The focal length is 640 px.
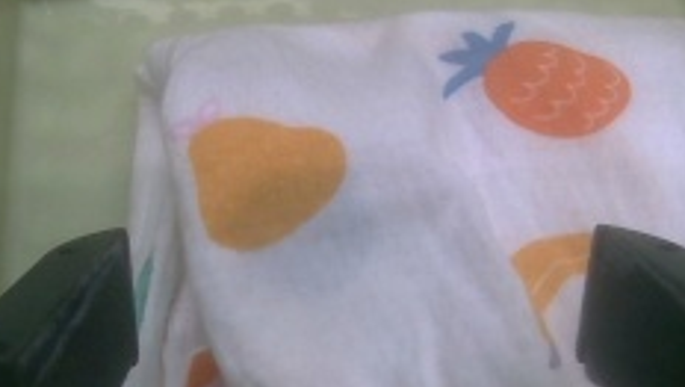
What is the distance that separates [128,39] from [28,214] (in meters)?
0.055

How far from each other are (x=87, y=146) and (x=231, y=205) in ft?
0.179

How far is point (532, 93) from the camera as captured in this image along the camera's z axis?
6.09 inches

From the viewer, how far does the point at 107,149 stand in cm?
15.9

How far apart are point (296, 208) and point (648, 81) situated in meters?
0.091

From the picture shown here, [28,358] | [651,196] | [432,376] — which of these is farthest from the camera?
[651,196]

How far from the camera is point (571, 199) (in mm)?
145

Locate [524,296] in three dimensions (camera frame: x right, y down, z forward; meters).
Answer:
(0.036, 0.021, 0.129)

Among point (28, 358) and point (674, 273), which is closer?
point (28, 358)

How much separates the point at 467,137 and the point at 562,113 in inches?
0.93

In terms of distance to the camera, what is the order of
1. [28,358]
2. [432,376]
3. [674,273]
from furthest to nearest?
[432,376]
[674,273]
[28,358]

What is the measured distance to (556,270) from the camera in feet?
0.448

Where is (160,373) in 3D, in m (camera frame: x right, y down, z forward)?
(-0.038, 0.038, 0.129)

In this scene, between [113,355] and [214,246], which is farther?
[214,246]

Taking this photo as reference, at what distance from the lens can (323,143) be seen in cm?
13.6

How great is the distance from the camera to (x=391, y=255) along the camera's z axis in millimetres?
128

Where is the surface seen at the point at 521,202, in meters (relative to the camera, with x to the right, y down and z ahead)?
(0.039, 0.002, 0.143)

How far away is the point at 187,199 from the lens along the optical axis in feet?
0.419

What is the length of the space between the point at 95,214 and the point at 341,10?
3.47 inches

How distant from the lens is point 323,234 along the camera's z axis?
0.127 m

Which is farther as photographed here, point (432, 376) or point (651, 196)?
point (651, 196)

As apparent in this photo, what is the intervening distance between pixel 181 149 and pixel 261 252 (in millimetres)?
28

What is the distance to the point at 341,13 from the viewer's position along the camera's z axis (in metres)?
0.184
